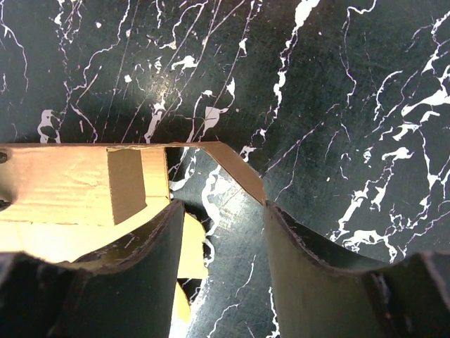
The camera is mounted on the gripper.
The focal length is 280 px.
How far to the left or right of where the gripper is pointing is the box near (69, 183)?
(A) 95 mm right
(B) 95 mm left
(B) 95 mm left
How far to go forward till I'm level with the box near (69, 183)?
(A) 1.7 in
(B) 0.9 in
(B) 0.9 in
